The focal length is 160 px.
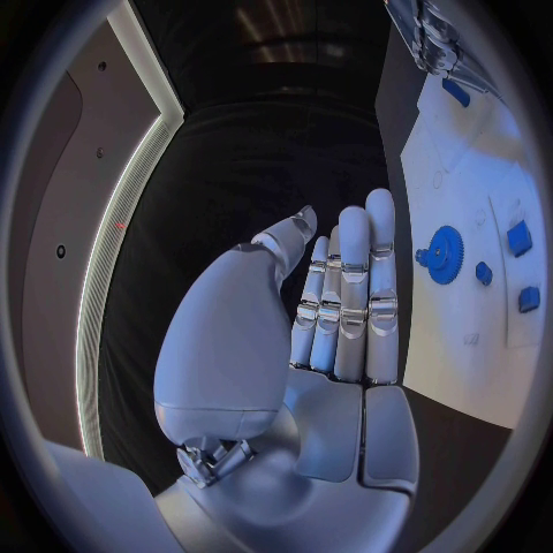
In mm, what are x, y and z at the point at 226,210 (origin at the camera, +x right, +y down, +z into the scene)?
(-295, -299, 828)

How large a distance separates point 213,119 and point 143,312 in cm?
138.7

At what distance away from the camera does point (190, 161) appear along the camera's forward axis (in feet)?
3.18

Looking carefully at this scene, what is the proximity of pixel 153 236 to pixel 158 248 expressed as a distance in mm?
106

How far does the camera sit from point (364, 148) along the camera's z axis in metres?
0.88

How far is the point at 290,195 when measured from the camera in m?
0.82

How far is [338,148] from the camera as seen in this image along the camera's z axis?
34.69 inches

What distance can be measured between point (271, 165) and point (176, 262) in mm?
729

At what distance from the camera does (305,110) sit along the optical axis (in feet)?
3.27

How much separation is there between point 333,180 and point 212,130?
104.6 cm

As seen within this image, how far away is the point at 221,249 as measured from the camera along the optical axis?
77.5cm

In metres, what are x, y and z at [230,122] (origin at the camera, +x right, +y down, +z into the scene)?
(-0.395, -1.022, 1.028)

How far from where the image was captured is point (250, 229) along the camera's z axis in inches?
31.02

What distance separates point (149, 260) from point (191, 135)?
0.97 metres

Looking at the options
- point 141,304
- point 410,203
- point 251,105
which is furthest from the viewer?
point 251,105

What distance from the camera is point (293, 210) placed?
2.604 feet

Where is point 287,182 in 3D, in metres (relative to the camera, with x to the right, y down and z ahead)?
(0.051, -0.430, 0.837)

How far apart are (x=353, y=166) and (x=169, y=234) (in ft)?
3.98

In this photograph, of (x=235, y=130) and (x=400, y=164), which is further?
(x=235, y=130)

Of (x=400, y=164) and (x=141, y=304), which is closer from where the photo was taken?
(x=400, y=164)

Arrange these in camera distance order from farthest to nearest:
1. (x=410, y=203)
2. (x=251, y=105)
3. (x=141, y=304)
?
1. (x=251, y=105)
2. (x=141, y=304)
3. (x=410, y=203)

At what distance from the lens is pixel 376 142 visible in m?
0.89
